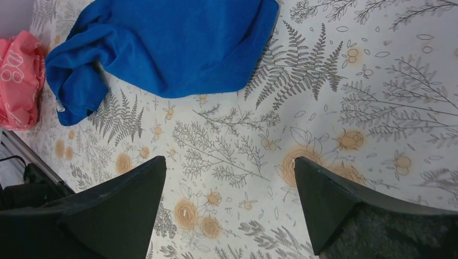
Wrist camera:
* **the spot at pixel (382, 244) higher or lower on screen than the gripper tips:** lower
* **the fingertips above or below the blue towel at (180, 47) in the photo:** below
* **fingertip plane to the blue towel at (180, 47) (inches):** 8
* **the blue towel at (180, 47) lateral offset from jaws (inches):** 3 to the left
